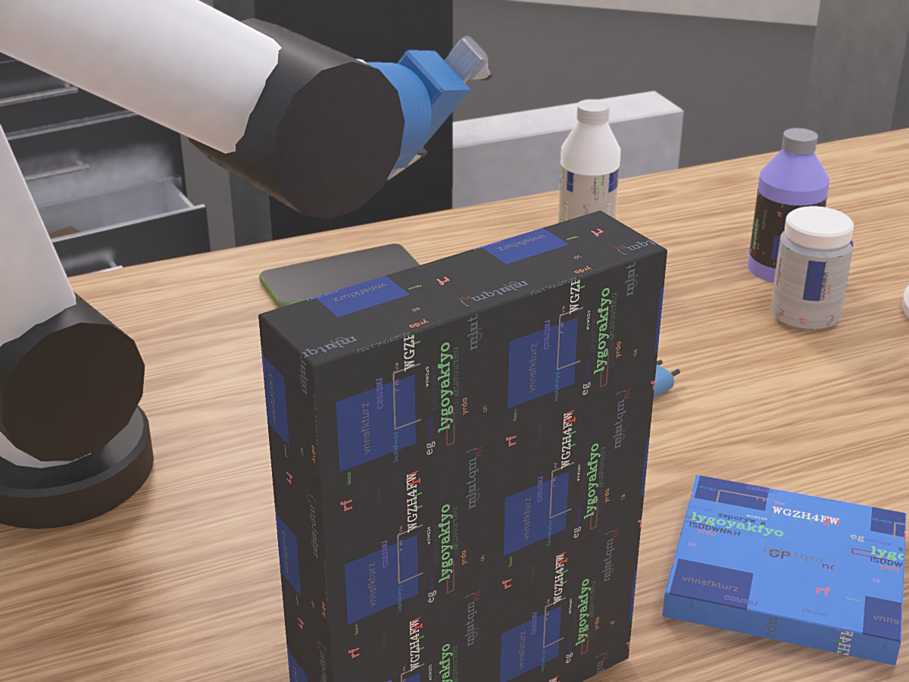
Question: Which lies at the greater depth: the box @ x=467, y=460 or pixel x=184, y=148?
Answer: Pixel x=184, y=148

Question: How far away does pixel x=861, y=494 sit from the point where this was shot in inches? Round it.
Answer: 39in

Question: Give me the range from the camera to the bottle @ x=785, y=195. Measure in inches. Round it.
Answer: 47in

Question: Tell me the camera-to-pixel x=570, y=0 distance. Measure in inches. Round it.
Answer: 174in

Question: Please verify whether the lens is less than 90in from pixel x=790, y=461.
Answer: Yep

